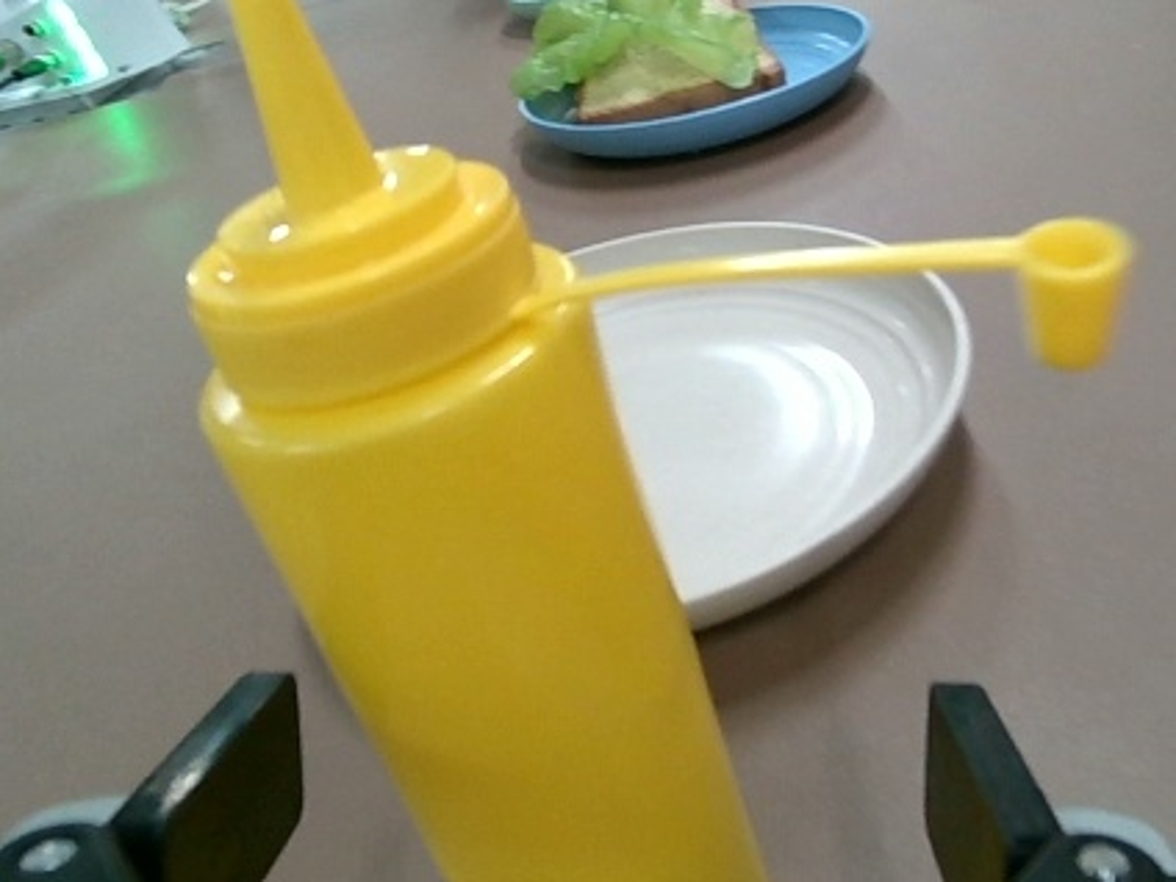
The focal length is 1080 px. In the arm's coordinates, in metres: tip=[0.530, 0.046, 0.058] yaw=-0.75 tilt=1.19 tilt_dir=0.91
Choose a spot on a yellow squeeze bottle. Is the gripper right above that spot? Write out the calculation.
Yellow squeeze bottle: pixel (420, 447)
Spot straight below the gripper: (624, 705)
Gap right in the image ≈ -0.003 m
Gap up in the image ≈ -0.025 m, ignoring height (the point only appears above the landing spot because of the viewpoint)
Image right, in the arm's axes = (cos(yaw), sin(yaw)) = (cos(-0.75), sin(-0.75)) = (0.732, -0.682)
Image up, in the arm's axes = (-sin(yaw), cos(yaw)) = (0.682, 0.732)
Move = gap right × image right + gap up × image up = -0.003 × (0.732, -0.682) + (-0.025) × (0.682, 0.732) = (-0.019, -0.016) m
Goal = tip + move = (0.530, 0.046) + (-0.019, -0.016) = (0.511, 0.030) m
Length of the move = √((-0.019)² + (-0.016)²) = 0.025 m
Lined up (within 0.02 m)? 0.025 ≥ 0.02, so no
